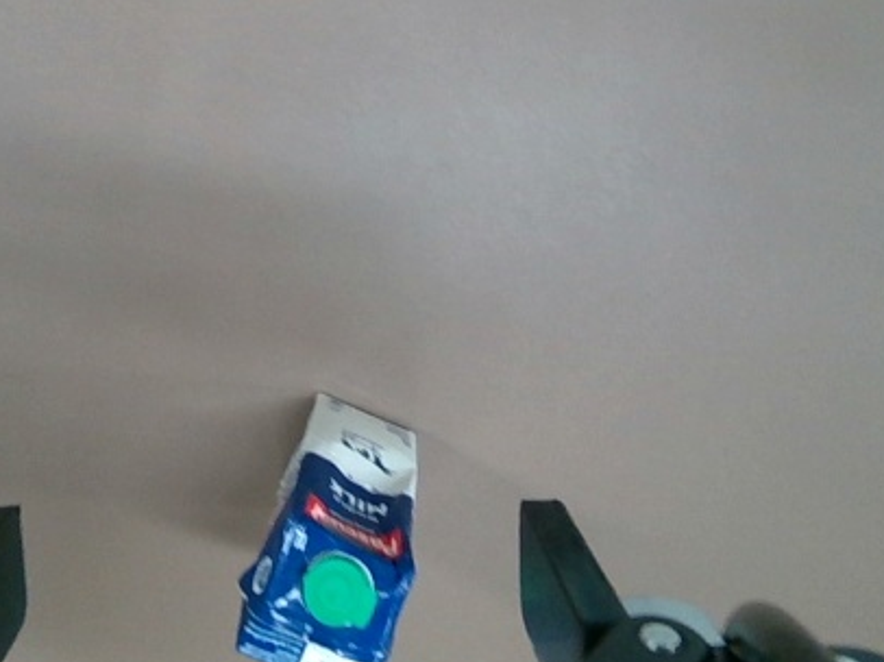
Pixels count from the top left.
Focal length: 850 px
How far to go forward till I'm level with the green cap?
22.8 centimetres in the pointing direction.

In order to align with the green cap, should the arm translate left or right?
Pretty sure it's right.

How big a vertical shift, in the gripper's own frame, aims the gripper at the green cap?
Shift 15.1 centimetres down to line up.

